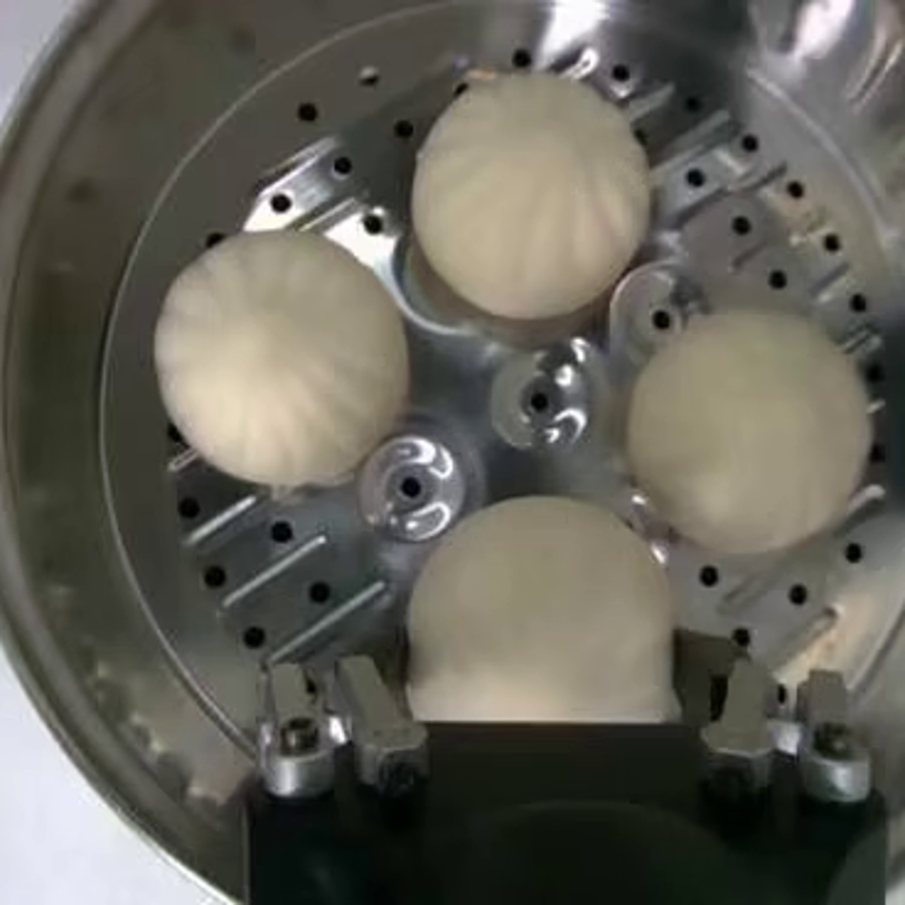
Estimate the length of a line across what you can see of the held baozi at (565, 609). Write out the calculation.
Real span ≈ 7.5 cm
Edge pixels: (409, 609), (672, 609)
Span in the image = 672 − 409 = 263 px
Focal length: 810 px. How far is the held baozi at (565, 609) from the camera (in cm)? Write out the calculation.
Depth = focal length × real span ÷ span in the image = 810 × 7.5 ÷ 263 = 23.1 cm
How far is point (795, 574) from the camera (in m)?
0.27
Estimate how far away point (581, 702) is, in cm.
21.3
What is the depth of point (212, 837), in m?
0.21
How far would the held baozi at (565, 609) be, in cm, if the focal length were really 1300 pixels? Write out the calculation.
Depth = focal length × real span ÷ span in the image = 1300 × 7.5 ÷ 263 = 37.1 cm
